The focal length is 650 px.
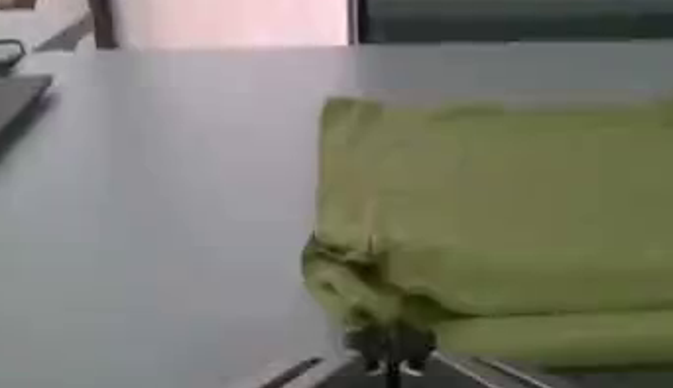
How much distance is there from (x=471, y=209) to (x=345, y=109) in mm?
146

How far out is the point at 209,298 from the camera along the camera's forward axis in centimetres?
29.4

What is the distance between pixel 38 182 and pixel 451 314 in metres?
0.273

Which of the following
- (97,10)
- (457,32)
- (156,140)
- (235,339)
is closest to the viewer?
(235,339)

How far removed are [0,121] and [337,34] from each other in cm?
137.8

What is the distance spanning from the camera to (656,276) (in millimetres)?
286

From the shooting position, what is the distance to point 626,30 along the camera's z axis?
1.509 metres

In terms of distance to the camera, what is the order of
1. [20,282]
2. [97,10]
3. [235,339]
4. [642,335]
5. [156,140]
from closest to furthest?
[642,335] → [235,339] → [20,282] → [156,140] → [97,10]

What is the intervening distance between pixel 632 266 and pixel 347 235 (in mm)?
132

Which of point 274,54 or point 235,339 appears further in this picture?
point 274,54

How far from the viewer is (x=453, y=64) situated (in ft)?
1.966

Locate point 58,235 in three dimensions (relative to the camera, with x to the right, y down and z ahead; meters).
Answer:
(-0.148, 0.022, 0.347)

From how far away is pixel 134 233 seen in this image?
0.347m

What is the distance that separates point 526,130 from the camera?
432 millimetres

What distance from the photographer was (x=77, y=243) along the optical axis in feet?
1.111

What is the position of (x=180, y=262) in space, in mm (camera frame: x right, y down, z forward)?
(-77, 34, 321)

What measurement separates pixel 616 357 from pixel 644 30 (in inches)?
58.64

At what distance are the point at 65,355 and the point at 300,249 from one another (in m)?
0.118

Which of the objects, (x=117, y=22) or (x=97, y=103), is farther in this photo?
(x=117, y=22)

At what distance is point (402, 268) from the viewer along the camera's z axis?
286mm

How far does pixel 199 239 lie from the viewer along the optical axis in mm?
339

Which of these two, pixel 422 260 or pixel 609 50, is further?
pixel 609 50

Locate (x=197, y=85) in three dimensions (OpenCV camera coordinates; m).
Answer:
(-0.119, -0.094, 0.561)
